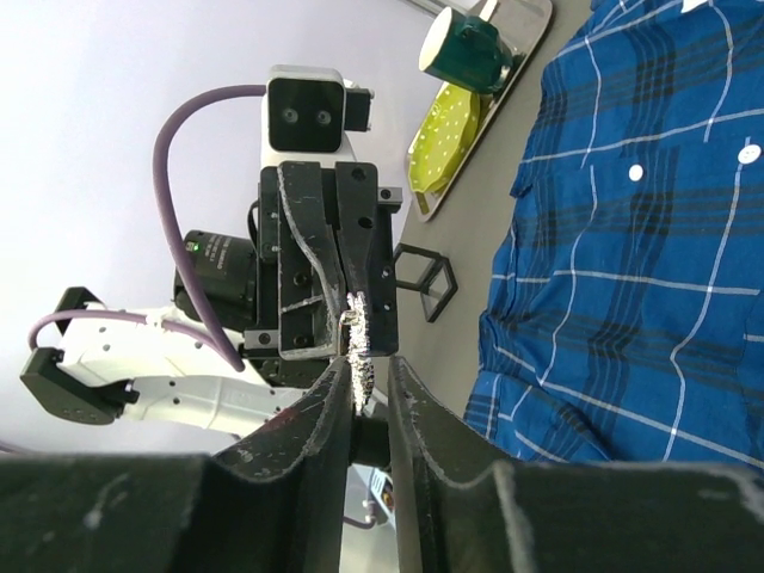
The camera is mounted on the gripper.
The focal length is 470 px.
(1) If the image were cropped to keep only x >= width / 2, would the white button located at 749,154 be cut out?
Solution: No
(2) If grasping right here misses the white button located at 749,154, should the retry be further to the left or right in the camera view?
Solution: Right
